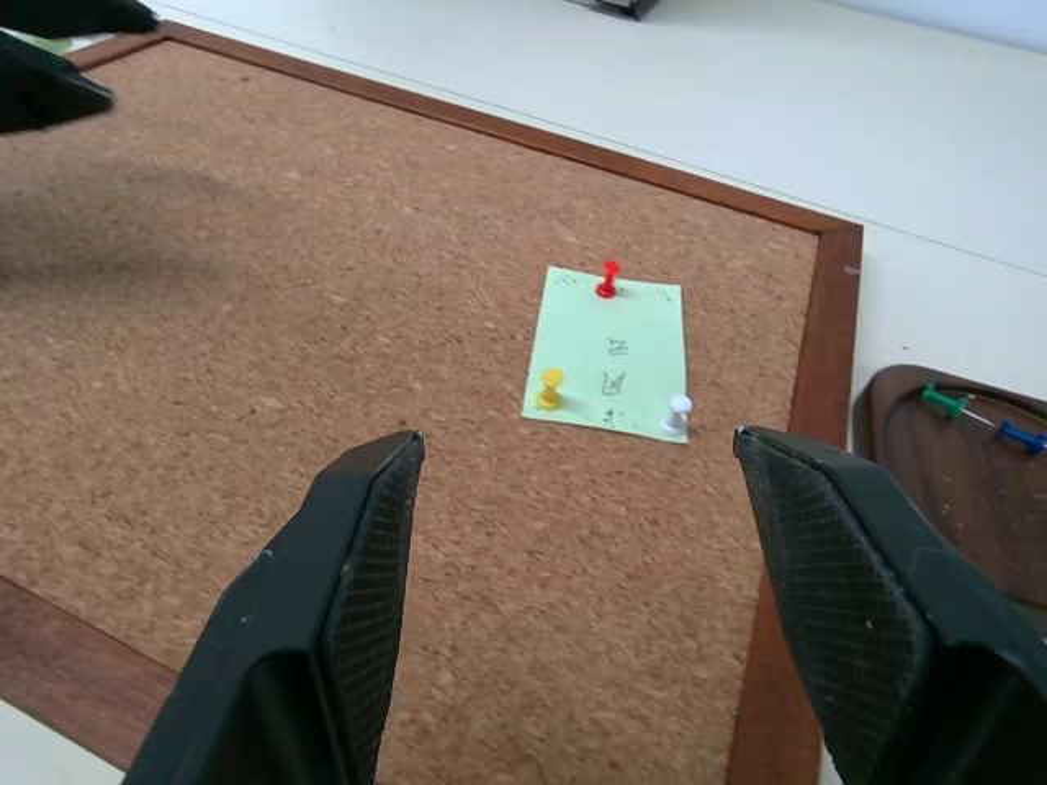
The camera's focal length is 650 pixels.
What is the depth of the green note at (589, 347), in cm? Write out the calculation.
Real span ~ 5.2 cm
Endpoints: (534, 338), (686, 364)
Span in the image = sqrt((686 - 534)**2 + (364 - 338)**2) = 154 px
Depth = focal length * real span / span in the image = 650 * 5.2 / 154 = 21.9 cm
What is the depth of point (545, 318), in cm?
22.5
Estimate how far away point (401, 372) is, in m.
0.201
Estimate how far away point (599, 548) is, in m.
0.165
